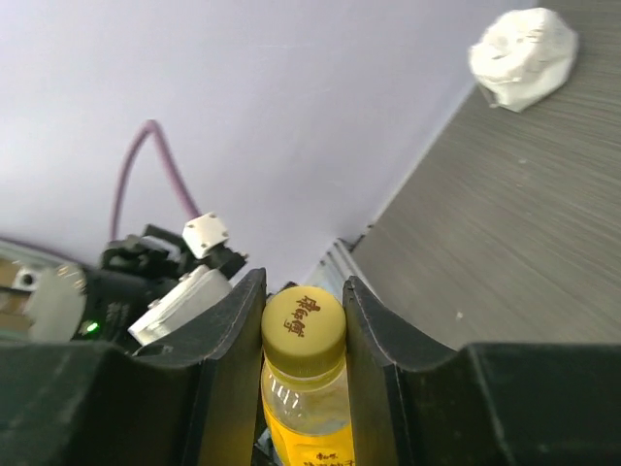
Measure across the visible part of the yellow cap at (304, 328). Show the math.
Actual size: about 3.0 cm
Opposite edges: (304, 286), (304, 378)
Size in the image = 378 - 286 = 92 px
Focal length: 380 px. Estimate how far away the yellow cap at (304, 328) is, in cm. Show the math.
Distance = focal length * actual size / size in the image = 380 * 3.0 / 92 = 12.4 cm
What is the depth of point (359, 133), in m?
0.827
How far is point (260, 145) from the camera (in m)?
0.780
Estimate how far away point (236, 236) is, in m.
0.873
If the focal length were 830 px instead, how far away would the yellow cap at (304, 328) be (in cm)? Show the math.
Distance = focal length * actual size / size in the image = 830 * 3.0 / 92 = 27.1 cm
